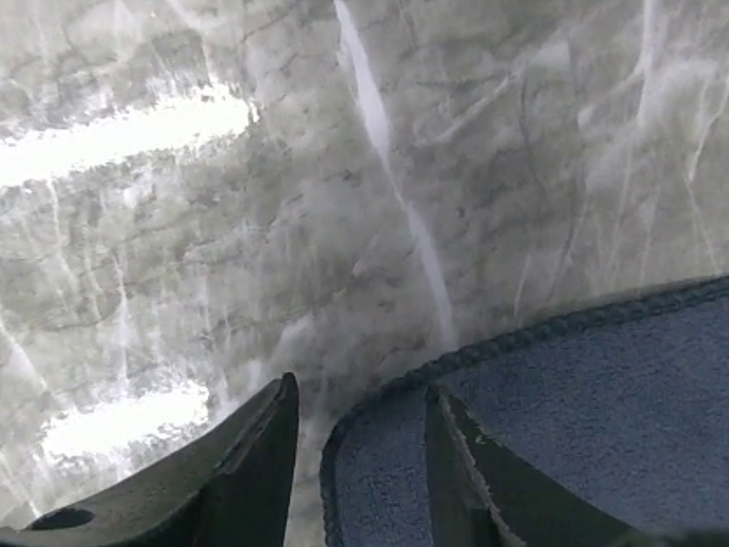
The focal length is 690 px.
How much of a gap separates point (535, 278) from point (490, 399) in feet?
0.10

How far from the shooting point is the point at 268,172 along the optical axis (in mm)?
145

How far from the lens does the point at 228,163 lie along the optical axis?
0.472ft

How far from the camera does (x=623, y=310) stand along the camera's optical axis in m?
0.16

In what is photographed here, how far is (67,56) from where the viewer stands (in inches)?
5.37

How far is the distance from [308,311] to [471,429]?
0.05m

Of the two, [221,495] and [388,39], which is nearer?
[221,495]

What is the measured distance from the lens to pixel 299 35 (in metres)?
0.14

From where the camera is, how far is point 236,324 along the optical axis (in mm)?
153

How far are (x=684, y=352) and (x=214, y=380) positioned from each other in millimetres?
113

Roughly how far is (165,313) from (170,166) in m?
0.03

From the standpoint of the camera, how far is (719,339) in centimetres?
16.3

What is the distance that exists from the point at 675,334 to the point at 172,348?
0.12 metres

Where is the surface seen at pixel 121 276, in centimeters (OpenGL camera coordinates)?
(-5.2, -0.1, -14.8)

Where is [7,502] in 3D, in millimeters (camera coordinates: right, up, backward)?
(-84, -54, -160)

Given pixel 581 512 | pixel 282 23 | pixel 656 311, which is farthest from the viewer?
pixel 656 311

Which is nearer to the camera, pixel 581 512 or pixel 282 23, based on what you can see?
pixel 581 512

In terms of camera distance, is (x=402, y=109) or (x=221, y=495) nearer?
(x=221, y=495)

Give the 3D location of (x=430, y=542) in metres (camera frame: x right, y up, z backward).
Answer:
(0.017, -0.069, -0.172)

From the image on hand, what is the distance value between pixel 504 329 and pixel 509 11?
6.8 cm

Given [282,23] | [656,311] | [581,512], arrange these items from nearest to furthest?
[581,512], [282,23], [656,311]

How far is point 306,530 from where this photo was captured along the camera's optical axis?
168 mm

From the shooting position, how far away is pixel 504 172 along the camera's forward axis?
0.15 metres
